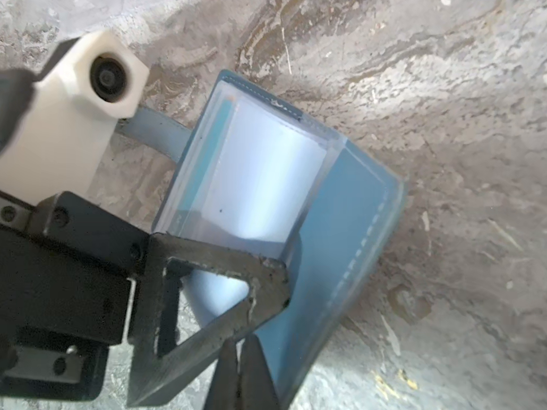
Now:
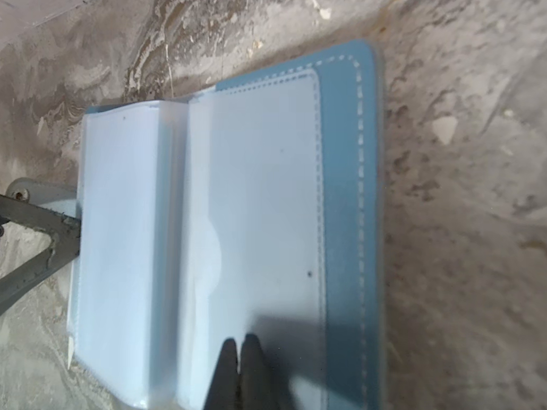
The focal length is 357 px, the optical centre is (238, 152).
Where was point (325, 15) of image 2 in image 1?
[445, 2]
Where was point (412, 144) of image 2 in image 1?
[527, 92]
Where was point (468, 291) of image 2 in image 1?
out of view
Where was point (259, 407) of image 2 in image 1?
on the gripper
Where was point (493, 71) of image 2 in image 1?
out of view
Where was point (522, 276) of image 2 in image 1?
out of view
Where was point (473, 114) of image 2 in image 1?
out of view
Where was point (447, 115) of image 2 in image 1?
out of view
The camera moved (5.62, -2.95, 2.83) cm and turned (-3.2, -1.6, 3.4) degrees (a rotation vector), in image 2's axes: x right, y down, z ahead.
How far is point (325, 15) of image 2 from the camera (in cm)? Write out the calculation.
Same point in image 1: (445, 2)
Lens distortion: small, but non-square pixels can throw off triangulation
Depth ≈ 10.7 cm
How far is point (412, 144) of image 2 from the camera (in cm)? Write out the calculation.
Same point in image 1: (527, 92)
Lens distortion: small
With the camera's turn undone = (527, 92) rotated by (3.2, 1.6, -3.4) degrees = (543, 52)
Parallax in x = 543 - 412 = 131 px
Pixels from centre = 543 - 238 = 305 px
Depth = (focal length * move right - pixels from centre * move ahead) / parallax = (357 * 5.62 - 305 * 2.83) / 131 = (2006.34 - 863.15) / 131 = 1143.19 / 131 = 8.7 cm
